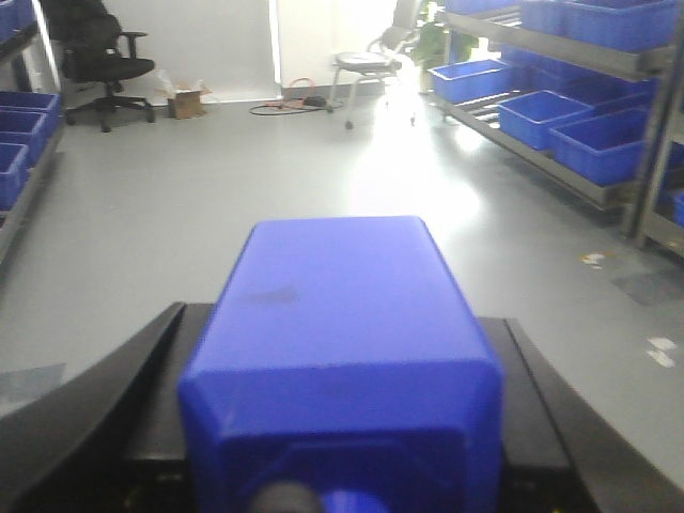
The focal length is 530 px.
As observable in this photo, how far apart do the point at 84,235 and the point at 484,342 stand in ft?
8.266

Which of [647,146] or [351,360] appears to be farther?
[647,146]

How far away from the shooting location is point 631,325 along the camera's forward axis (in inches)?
68.56

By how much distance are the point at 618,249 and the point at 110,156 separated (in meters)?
2.787

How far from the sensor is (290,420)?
0.220ft

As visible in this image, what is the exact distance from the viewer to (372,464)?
0.220 ft

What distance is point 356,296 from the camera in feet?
0.293

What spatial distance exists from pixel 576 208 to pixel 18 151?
2496 millimetres

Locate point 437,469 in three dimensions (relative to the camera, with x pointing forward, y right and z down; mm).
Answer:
(67, 14, 30)

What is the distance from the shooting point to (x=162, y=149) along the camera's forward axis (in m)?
3.372

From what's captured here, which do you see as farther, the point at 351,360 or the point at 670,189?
the point at 670,189

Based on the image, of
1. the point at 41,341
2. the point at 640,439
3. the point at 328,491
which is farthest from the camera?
the point at 41,341

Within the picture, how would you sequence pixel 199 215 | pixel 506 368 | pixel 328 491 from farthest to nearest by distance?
pixel 199 215, pixel 506 368, pixel 328 491

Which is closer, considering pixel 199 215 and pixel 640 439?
pixel 640 439

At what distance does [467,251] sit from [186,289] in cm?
112.9

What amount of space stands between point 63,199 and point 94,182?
0.227 metres

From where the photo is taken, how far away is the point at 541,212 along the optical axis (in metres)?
2.511

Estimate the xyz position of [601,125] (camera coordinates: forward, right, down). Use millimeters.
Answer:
(2460, 1258, -495)

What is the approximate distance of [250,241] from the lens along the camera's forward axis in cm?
11.2

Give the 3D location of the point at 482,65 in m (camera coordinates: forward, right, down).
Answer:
(3.566, 1.032, -1.120)

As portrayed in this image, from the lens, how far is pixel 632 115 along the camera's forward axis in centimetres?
244.9

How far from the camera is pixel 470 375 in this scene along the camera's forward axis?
0.232ft

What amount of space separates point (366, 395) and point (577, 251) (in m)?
2.336
